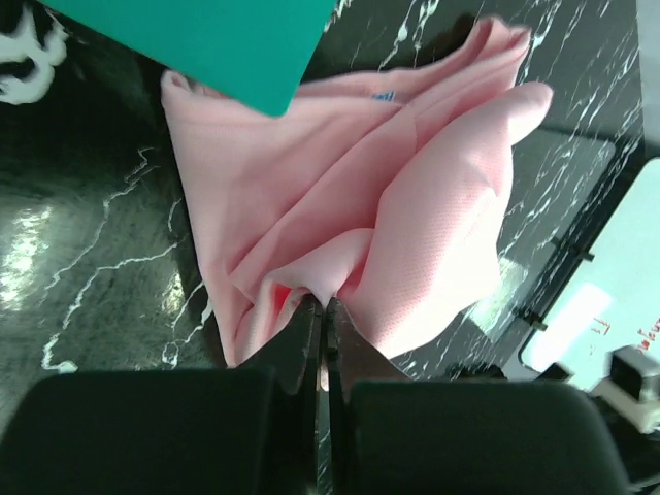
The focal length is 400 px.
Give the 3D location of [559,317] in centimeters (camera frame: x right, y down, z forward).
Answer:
(40.9, 11.8, 71.6)

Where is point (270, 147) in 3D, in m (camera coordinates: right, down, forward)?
(-0.027, -0.046, 0.178)

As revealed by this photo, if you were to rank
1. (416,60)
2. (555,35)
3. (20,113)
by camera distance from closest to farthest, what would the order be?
(20,113) < (416,60) < (555,35)

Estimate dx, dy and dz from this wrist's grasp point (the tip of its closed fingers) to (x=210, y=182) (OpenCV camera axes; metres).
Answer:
(-0.049, -0.048, 0.019)

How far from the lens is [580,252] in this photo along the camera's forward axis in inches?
27.09

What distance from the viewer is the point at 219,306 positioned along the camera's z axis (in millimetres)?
196

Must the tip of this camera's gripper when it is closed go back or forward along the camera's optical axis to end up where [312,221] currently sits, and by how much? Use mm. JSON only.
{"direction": "forward", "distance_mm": 45}

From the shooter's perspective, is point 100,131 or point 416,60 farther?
point 416,60

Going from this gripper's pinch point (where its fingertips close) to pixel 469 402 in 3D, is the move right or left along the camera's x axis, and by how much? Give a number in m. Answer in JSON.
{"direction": "right", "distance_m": 0.017}

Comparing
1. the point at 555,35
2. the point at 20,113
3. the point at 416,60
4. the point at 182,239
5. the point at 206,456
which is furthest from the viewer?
the point at 555,35

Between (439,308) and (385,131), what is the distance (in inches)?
3.87

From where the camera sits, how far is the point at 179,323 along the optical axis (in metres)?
0.202

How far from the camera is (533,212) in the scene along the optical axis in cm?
46.9

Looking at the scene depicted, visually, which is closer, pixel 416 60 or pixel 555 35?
pixel 416 60

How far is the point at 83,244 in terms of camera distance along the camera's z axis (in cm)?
15.2

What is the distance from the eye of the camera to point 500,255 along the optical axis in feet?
1.526

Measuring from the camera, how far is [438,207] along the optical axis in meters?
0.152

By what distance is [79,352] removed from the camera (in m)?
0.173

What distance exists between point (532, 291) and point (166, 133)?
654 mm

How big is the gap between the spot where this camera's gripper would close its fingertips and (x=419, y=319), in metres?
0.035

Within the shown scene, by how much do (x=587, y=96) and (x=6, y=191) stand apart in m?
0.473

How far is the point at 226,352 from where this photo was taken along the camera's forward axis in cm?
21.2

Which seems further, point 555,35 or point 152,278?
point 555,35

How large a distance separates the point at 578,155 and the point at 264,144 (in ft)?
1.449

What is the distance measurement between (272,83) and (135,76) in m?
0.047

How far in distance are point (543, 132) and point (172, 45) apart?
0.355 m

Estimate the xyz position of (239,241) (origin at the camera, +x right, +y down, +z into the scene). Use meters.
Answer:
(-0.042, -0.004, 0.186)
